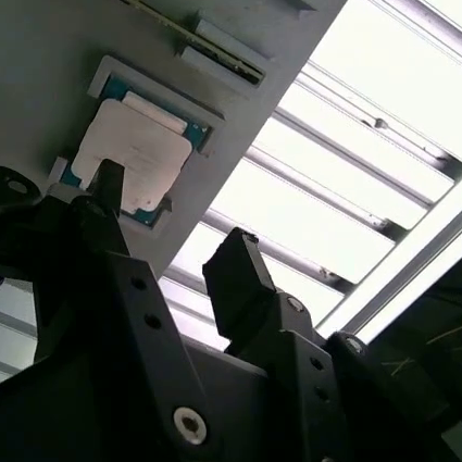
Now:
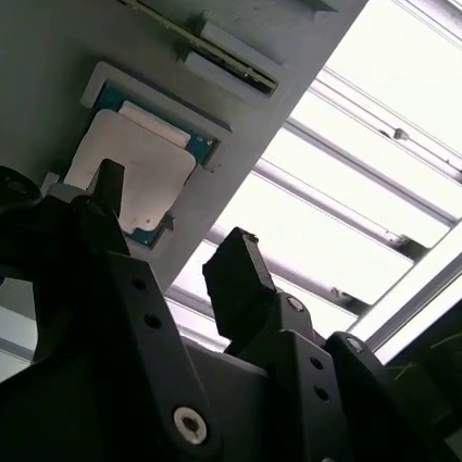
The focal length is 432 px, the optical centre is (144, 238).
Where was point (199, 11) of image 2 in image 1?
[195, 10]
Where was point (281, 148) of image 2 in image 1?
[270, 136]
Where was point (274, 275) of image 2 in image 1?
[267, 260]
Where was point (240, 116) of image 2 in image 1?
[232, 105]
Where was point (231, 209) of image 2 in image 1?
[224, 192]
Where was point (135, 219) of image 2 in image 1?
[136, 200]
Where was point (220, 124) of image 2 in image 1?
[214, 112]
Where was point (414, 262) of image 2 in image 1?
[395, 243]
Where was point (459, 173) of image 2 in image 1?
[435, 159]
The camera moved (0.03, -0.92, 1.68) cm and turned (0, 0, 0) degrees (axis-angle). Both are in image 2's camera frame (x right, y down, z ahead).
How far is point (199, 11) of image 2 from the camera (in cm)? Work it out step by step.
Match in image 1: (195, 10)
Lens distortion: small
Corrected for the turn = (195, 10) rotated by (0, 0, 0) degrees = (195, 10)
Disparity in x = 195 - 199 = -4 px, too small to triangulate
Estimated depth ~ 15.3 cm
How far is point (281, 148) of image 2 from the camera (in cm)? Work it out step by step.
Match in image 1: (270, 136)
Lens distortion: small
Corrected for the turn = (270, 136) rotated by (0, 0, 0) degrees = (270, 136)
Disparity in y = 136 - 148 = -12 px
Pixels from centre = 136 - 238 = -102 px
Depth = (focal length * move down - pixels from centre * move ahead) / disparity = (432 * (-0.92) - (-102) * 1.68) / (-12) = (-397.44 - (-171.36)) / (-12) = -226.08 / (-12) = 18.8 cm
